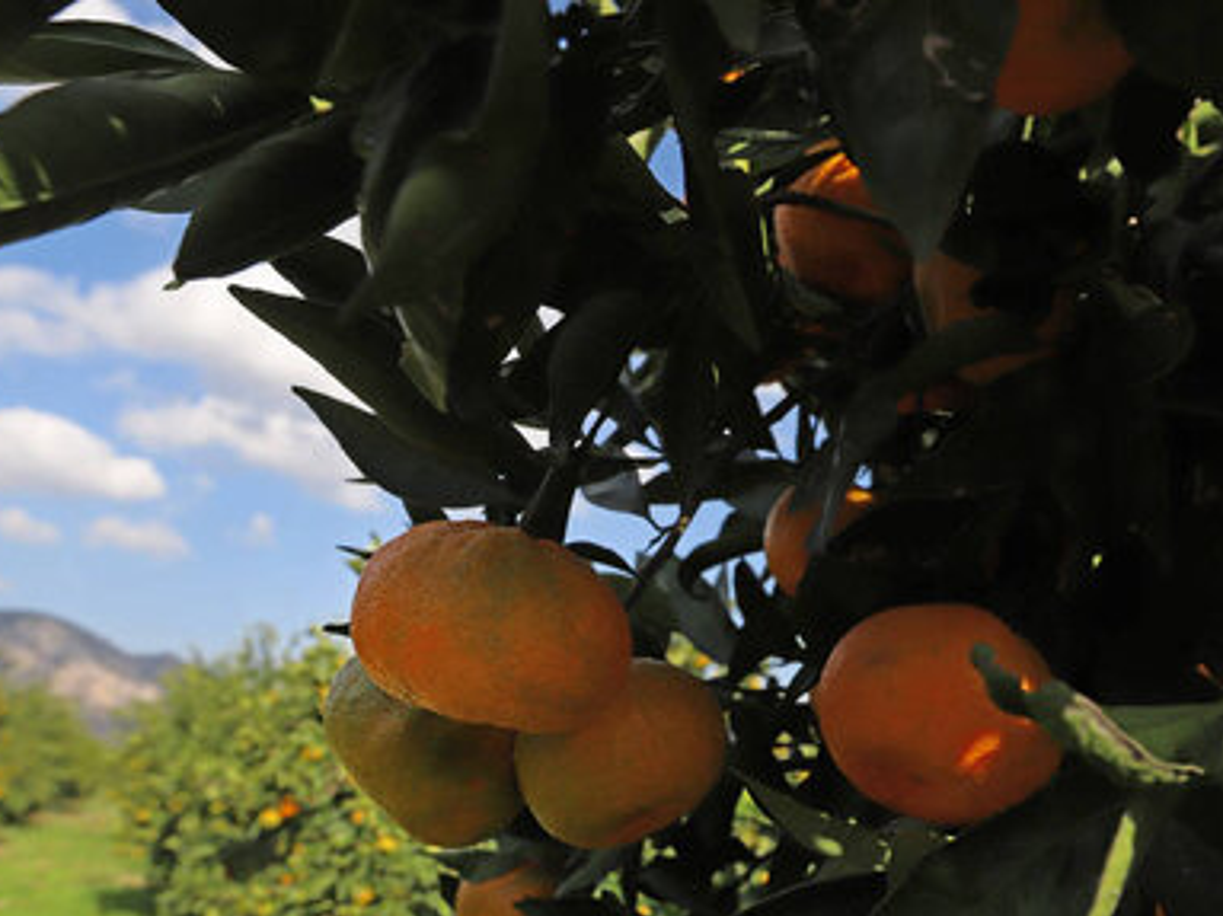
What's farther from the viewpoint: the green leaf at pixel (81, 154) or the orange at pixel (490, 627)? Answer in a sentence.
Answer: From the camera's viewpoint, the farther of the green leaf at pixel (81, 154) and the orange at pixel (490, 627) is the orange.
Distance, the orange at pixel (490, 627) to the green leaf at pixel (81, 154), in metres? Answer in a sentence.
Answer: The vector from the orange at pixel (490, 627) to the green leaf at pixel (81, 154) has a length of 0.132 m.
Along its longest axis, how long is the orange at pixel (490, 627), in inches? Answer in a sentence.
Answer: The overall length of the orange at pixel (490, 627) works out to 2.7 in.
